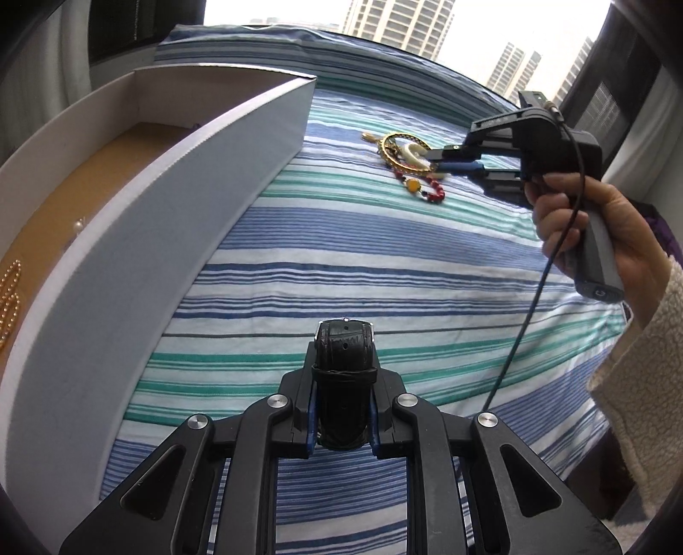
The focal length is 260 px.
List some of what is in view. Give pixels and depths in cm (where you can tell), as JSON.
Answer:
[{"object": "black leather watch strap", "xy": [345, 376], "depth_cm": 8.1}, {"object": "gold bead strand", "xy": [11, 295]}, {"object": "striped bedsheet", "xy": [342, 265], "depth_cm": 22.2}, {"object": "tan floor", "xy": [73, 192]}, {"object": "white box", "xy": [171, 239], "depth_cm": 13.2}]

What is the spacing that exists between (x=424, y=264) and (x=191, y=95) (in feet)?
1.202

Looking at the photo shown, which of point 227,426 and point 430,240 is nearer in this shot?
point 227,426

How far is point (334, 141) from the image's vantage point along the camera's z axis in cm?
33.4

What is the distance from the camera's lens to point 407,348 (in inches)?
7.66

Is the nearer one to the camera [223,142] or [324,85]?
[223,142]

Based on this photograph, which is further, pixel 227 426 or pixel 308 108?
pixel 308 108

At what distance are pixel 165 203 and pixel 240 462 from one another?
0.126m

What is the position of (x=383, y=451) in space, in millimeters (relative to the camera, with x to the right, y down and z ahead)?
(13, 49, 65)

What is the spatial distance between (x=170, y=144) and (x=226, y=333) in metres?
0.277

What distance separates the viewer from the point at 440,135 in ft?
1.532

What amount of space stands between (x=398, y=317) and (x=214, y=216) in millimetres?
163

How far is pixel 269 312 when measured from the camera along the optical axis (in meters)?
0.182

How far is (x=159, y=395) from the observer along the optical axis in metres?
0.131

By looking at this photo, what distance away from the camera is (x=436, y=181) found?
1.088 ft

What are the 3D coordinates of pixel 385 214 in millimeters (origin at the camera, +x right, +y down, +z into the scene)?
(49, -73, 271)

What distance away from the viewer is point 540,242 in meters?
0.348

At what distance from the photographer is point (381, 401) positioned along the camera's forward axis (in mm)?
79
